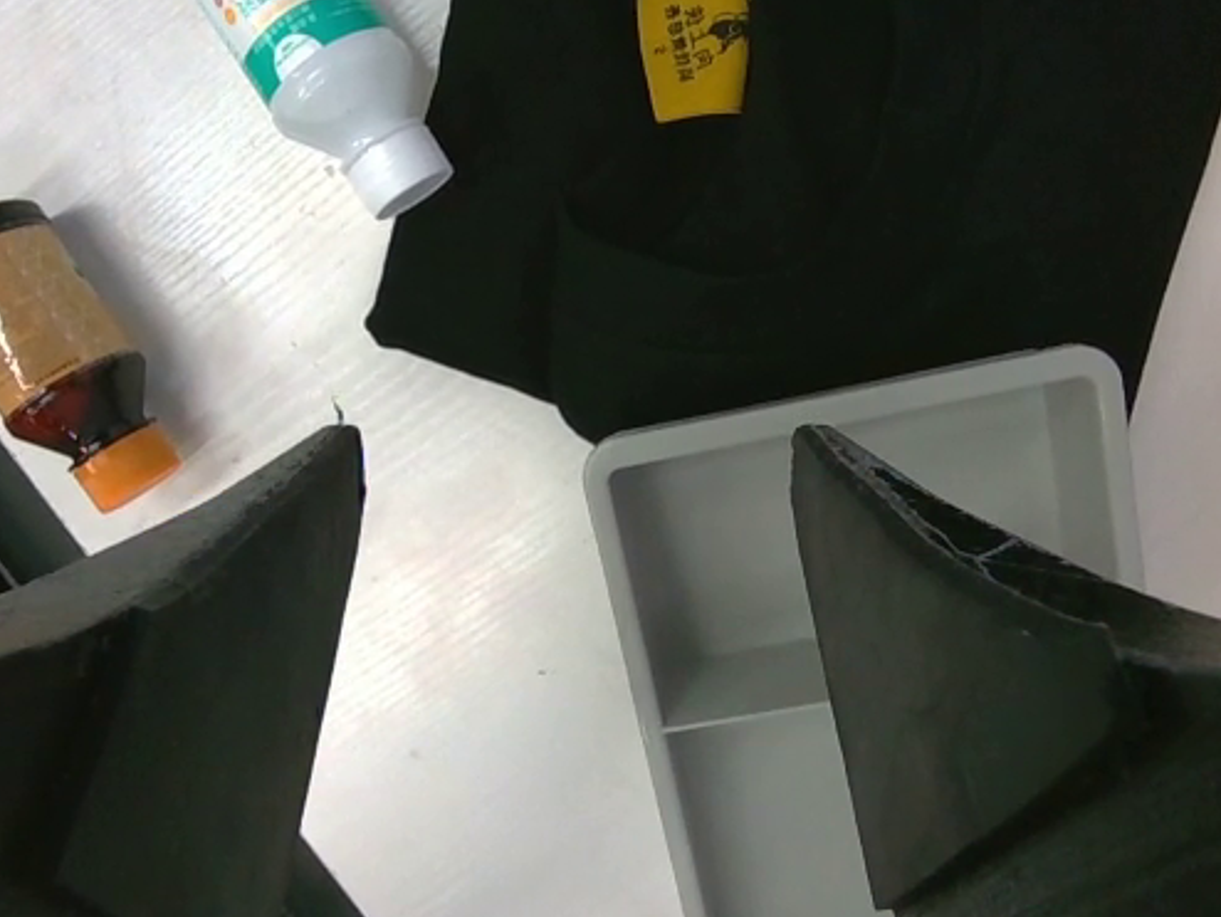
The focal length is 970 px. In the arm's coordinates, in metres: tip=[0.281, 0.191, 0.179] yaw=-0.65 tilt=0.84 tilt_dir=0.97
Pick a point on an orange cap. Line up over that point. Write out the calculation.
Orange cap: at (134, 460)
Going straight down, the gripper lands at: (604, 365)
Gap right in the picture: about -0.146 m
Gap up in the picture: about -0.031 m
Picture right, in the arm's axes = (cos(yaw), sin(yaw)) = (cos(-0.65), sin(-0.65)) = (0.796, -0.605)
Picture up, in the arm's axes = (-sin(yaw), cos(yaw)) = (0.605, 0.796)
Move = gap right * picture right + gap up * picture up = -0.146 * (0.796, -0.605) + (-0.031) * (0.605, 0.796) = (-0.135, 0.064) m
Goal = tip + move = (0.281, 0.191) + (-0.135, 0.064) = (0.146, 0.255) m
Distance to move = sqrt((-0.135)^2 + 0.064^2) = 0.149 m
Lined up before moving (within 0.02 m)? 0.149 >= 0.02, so no
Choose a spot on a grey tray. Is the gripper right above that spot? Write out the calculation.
Grey tray: at (1019, 436)
Going straight down, the gripper lands at: (604, 365)
Gap right in the picture: about 0.125 m
Gap up in the picture: about -0.022 m
Picture right, in the arm's axes = (cos(yaw), sin(yaw)) = (cos(-0.65), sin(-0.65)) = (0.796, -0.605)
Picture up, in the arm's axes = (-sin(yaw), cos(yaw)) = (0.605, 0.796)
Move = gap right * picture right + gap up * picture up = 0.125 * (0.796, -0.605) + (-0.022) * (0.605, 0.796) = (0.086, -0.093) m
Goal = tip + move = (0.281, 0.191) + (0.086, -0.093) = (0.367, 0.098) m
Distance to move = sqrt(0.086^2 + (-0.093)^2) = 0.127 m
Lined up (within 0.02 m)? 0.127 >= 0.02, so no
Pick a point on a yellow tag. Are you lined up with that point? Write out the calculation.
Yellow tag: at (695, 8)
Going straight down, the gripper lands at: (604, 365)
Gap right in the picture: about 0.026 m
Gap up in the picture: about 0.101 m
Picture right, in the arm's axes = (cos(yaw), sin(yaw)) = (cos(-0.65), sin(-0.65)) = (0.796, -0.605)
Picture up, in the arm's axes = (-sin(yaw), cos(yaw)) = (0.605, 0.796)
Move = gap right * picture right + gap up * picture up = 0.026 * (0.796, -0.605) + 0.101 * (0.605, 0.796) = (0.082, 0.065) m
Goal = tip + move = (0.281, 0.191) + (0.082, 0.065) = (0.363, 0.256) m
Distance to move = sqrt(0.082^2 + 0.065^2) = 0.105 m
Lined up (within 0.02 m)? 0.105 >= 0.02, so no
